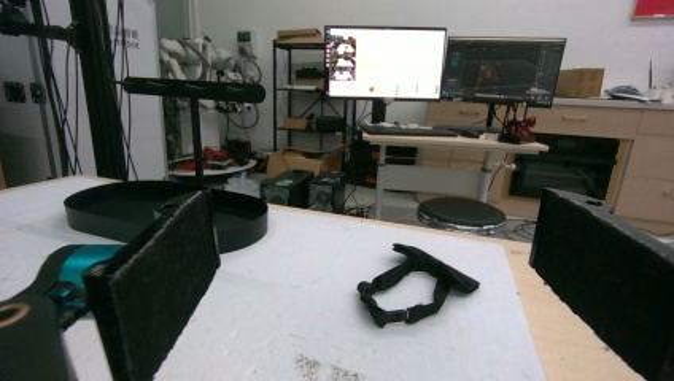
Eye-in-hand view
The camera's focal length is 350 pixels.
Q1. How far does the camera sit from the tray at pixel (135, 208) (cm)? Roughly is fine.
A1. 53 cm

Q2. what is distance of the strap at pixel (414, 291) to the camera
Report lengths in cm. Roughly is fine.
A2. 35 cm

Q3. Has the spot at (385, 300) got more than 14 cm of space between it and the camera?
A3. yes

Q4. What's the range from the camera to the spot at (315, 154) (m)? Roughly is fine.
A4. 3.17 m

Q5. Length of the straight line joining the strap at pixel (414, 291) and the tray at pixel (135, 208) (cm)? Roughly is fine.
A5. 43 cm

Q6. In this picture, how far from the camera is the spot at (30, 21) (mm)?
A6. 1186 mm

